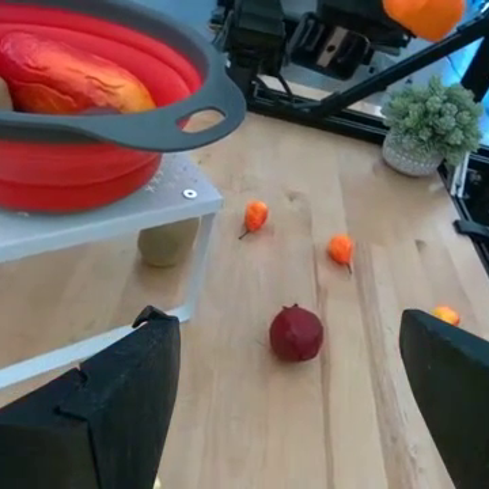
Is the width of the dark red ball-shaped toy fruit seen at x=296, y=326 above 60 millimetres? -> no
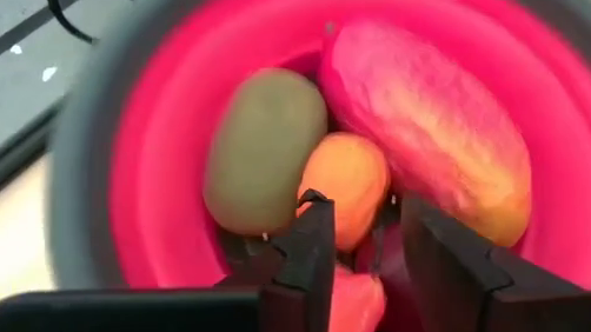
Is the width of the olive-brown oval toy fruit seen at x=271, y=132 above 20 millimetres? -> yes
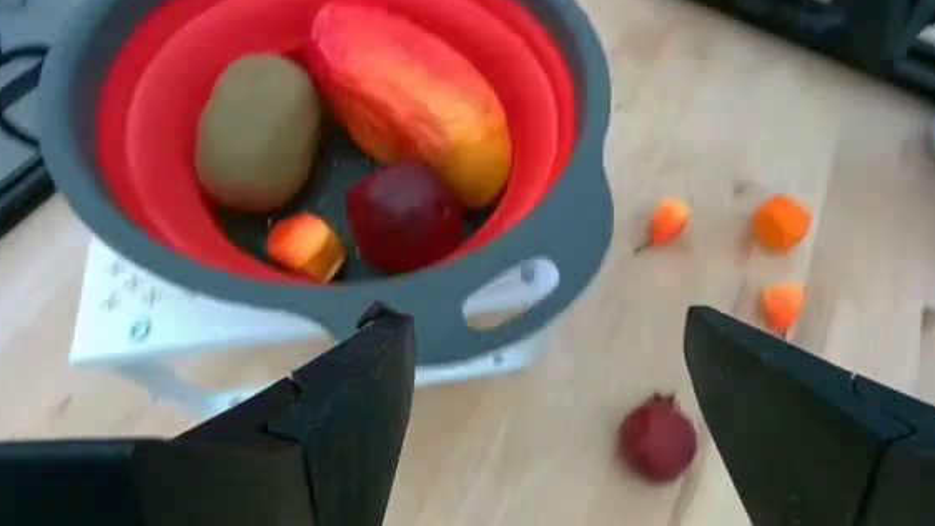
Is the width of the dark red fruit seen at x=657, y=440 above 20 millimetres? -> yes
